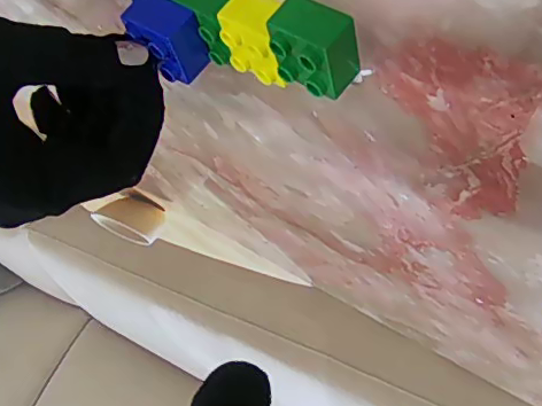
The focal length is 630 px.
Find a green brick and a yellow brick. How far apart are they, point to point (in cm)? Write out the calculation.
Green brick: pixel (311, 30), depth ≈ 25.0 cm
Yellow brick: pixel (245, 16), depth ≈ 26.8 cm
Gap across the image ≈ 3.1 cm
Depth gap = 26.8 − 25.0 = 1.8 cm
Distance = √(gap across the image² + depth gap²) = √(3.1² + 1.8²) = 3.6 cm
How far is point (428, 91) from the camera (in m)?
0.251
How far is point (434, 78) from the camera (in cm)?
24.3
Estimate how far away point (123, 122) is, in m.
0.298
